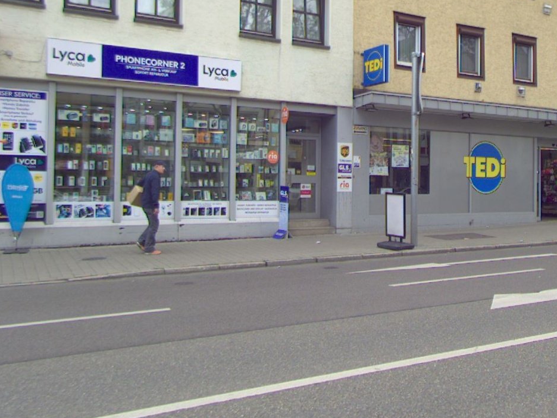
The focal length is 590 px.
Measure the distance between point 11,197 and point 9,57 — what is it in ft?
8.47

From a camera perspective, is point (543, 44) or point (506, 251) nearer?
point (506, 251)

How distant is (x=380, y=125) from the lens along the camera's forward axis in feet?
52.0

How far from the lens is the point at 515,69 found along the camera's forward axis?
57.7 ft

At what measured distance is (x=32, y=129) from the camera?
12222 mm

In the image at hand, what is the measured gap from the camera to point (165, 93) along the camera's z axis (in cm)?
1318

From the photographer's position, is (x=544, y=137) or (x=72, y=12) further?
(x=544, y=137)

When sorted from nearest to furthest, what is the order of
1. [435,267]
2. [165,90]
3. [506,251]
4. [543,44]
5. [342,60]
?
[435,267] → [506,251] → [165,90] → [342,60] → [543,44]

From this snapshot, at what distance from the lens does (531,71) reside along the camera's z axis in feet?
57.7

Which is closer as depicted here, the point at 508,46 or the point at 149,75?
the point at 149,75

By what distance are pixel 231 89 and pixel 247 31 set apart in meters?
1.44

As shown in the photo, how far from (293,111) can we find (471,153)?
557 cm

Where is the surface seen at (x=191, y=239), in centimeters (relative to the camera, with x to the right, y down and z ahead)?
(-184, 61, 1325)

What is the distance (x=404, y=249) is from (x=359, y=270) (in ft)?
9.46

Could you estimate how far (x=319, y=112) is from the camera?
15.4 metres

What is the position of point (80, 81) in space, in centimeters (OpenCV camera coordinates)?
(-402, -252, 1254)

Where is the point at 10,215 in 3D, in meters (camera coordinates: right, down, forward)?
(-4.99, 0.08, 11.87)

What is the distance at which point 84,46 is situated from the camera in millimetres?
12252

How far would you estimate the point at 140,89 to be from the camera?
510 inches

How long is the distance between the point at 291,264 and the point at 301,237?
320 cm

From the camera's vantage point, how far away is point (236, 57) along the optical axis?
1348 cm

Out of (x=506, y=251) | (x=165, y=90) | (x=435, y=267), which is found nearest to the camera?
(x=435, y=267)

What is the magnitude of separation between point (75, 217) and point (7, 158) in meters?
1.65
